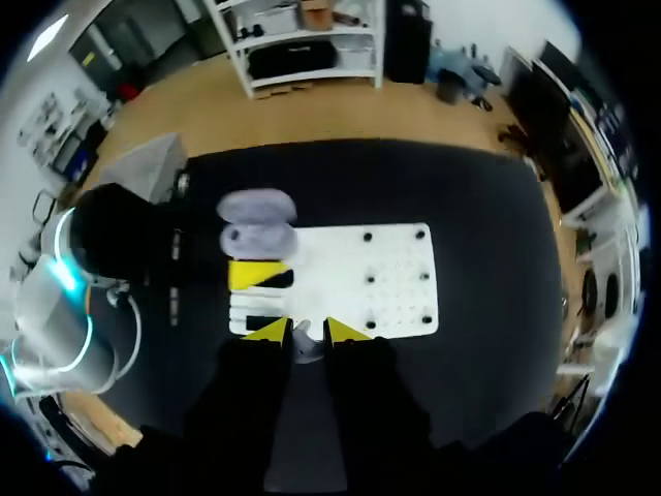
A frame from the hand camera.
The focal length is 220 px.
> Camera distance of the spot at pixel 157,99? Give it in mm.
2013 millimetres
> What's the depth of the spot at pixel 220,269 in this frame? Give it in mm.
322 millimetres
> The spot at pixel 255,131 nearer to the lens than the spot at pixel 287,275? Reply YES or NO.
NO
> Looking at this photo, would you say the spot at pixel 301,99 is nearer to the camera than the spot at pixel 202,209? Reply YES or NO.
NO
> Let me know the depth of the spot at pixel 389,175. Give it in mm.
341 millimetres
